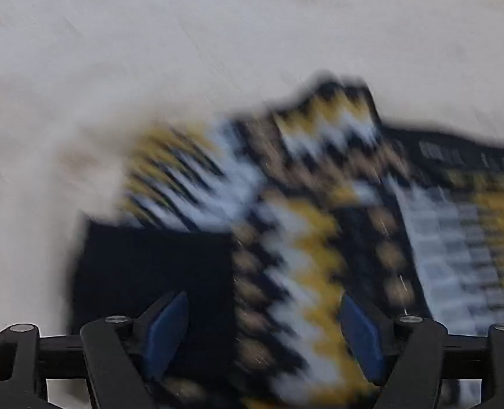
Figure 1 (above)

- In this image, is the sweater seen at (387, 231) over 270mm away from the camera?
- No
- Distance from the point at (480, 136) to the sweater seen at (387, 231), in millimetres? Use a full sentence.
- The distance of the sweater seen at (387, 231) from the point at (480, 136) is about 147mm.
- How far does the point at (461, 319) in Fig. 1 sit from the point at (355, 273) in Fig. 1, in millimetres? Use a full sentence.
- The real-world distance between the point at (355, 273) in Fig. 1 and the point at (461, 319) in Fig. 1 is approximately 49mm.
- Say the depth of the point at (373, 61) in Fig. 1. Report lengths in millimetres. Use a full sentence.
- The point at (373, 61) in Fig. 1 lies at roughly 328mm from the camera.
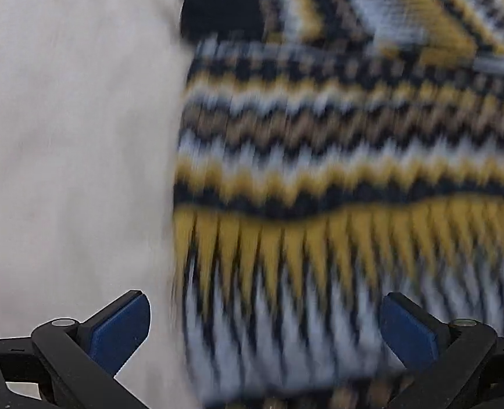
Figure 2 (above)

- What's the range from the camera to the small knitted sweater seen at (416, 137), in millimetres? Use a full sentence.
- In camera coordinates, the small knitted sweater seen at (416, 137) has a depth of 229mm.
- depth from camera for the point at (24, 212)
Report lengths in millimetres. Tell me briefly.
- Measured from the camera, the point at (24, 212) is 189mm away.
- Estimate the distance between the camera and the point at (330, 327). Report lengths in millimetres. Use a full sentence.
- The distance from the camera to the point at (330, 327) is 160mm.
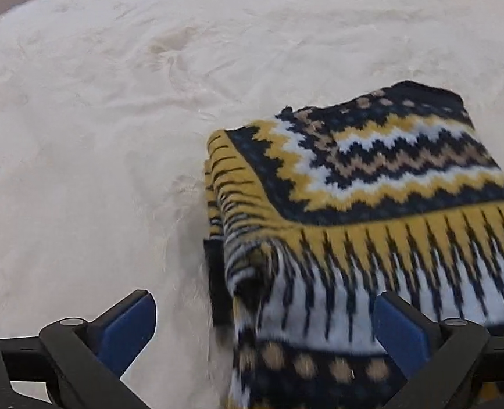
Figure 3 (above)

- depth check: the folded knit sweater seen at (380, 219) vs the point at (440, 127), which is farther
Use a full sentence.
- Of the folded knit sweater seen at (380, 219) and the point at (440, 127), the more distant from the viewpoint is the point at (440, 127).
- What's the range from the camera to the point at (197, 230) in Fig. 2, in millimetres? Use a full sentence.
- From where the picture was taken, the point at (197, 230) in Fig. 2 is about 188mm away.
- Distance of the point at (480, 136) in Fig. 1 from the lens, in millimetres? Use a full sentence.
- Judging by eye, the point at (480, 136) in Fig. 1 is 274mm from the camera.
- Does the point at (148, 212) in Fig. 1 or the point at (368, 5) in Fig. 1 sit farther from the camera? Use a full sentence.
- Between the point at (148, 212) in Fig. 1 and the point at (368, 5) in Fig. 1, the more distant from the lens is the point at (368, 5) in Fig. 1.
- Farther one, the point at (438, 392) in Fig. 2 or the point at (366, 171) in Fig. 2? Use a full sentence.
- Of the pair the point at (438, 392) in Fig. 2 and the point at (366, 171) in Fig. 2, the one farther out is the point at (366, 171) in Fig. 2.
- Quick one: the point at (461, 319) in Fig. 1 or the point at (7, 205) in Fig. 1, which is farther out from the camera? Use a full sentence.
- Ranking the point at (7, 205) in Fig. 1 and the point at (461, 319) in Fig. 1 by depth, the farther comes out as the point at (7, 205) in Fig. 1.
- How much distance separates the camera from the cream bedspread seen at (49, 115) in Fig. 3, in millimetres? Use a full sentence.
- In camera coordinates, the cream bedspread seen at (49, 115) in Fig. 3 has a depth of 372mm.
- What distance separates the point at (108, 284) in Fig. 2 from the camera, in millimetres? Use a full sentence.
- The range from the camera to the point at (108, 284) in Fig. 2 is 173mm.
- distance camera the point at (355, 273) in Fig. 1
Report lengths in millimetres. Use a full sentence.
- In camera coordinates, the point at (355, 273) in Fig. 1 has a depth of 170mm.
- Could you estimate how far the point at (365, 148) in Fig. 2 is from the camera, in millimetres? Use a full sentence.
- The estimated depth of the point at (365, 148) in Fig. 2 from the camera is 222mm.
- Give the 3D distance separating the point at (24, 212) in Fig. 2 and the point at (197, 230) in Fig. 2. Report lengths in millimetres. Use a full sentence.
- The segment joining the point at (24, 212) in Fig. 2 and the point at (197, 230) in Fig. 2 has a length of 87mm.
